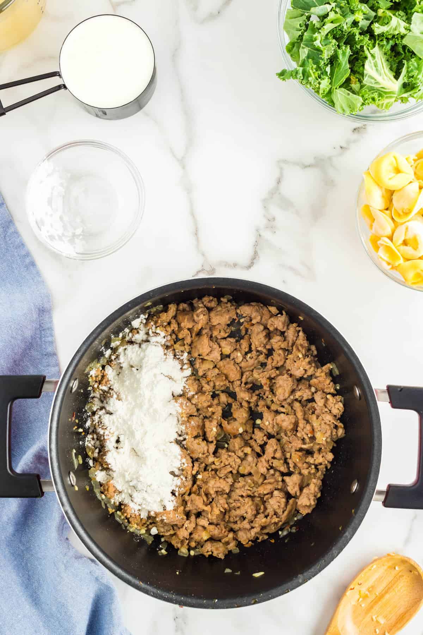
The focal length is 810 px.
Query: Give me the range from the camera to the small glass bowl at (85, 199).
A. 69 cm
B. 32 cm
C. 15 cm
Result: A
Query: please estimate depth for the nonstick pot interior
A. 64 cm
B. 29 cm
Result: A
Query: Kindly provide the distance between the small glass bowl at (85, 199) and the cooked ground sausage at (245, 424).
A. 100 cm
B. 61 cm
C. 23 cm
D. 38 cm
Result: C
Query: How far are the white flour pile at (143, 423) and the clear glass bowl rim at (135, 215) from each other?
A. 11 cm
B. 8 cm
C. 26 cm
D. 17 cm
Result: D
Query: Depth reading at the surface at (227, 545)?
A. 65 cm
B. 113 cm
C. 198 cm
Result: A
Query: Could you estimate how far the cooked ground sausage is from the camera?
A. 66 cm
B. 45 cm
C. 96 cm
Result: A
